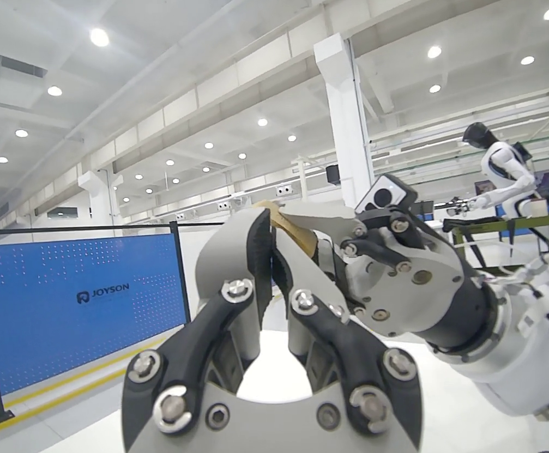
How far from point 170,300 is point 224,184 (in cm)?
529.0

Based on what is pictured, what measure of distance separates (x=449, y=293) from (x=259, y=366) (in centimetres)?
48.5

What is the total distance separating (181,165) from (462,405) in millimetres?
7860

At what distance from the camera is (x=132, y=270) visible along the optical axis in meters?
2.24

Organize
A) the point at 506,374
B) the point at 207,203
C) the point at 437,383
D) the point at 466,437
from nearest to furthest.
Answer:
1. the point at 506,374
2. the point at 466,437
3. the point at 437,383
4. the point at 207,203

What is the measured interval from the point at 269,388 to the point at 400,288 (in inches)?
15.81

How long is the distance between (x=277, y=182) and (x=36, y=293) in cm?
605.6

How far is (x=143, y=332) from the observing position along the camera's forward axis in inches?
87.04

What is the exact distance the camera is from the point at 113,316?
204.4 cm

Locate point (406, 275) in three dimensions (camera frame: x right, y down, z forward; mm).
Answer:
(82, 30, 156)

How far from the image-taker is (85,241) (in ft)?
6.46

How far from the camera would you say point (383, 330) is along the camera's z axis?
0.591ft

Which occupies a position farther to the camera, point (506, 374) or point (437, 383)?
point (437, 383)

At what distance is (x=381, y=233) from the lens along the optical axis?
16.0 cm

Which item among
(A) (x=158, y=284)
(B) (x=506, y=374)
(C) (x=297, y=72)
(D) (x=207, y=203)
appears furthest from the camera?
(D) (x=207, y=203)

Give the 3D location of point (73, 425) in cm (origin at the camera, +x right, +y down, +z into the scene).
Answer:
(-106.3, 104.9, 127.8)

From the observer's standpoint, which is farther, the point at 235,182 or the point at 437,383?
the point at 235,182

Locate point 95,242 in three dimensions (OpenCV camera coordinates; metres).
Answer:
(-1.395, 0.127, 2.029)

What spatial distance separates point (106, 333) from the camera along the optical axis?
1.97 meters

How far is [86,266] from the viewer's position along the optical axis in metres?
1.95

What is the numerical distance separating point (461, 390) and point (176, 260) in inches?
102.00

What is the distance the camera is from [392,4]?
3.22m

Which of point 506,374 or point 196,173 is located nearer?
point 506,374
